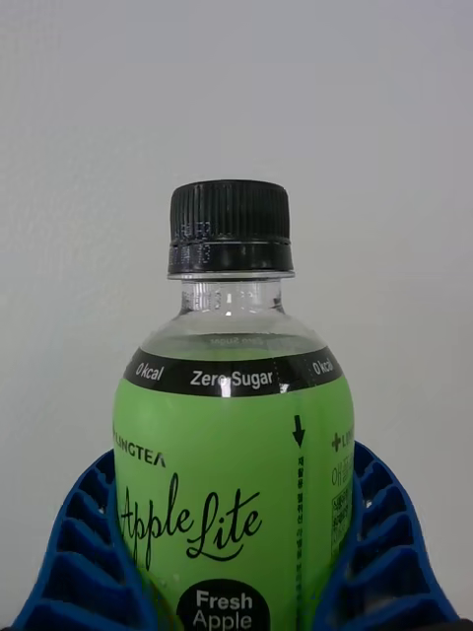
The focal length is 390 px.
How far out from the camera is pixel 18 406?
220 millimetres

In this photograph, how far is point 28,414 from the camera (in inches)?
8.69

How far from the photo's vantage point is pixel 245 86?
0.24 meters

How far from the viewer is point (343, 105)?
0.25 metres
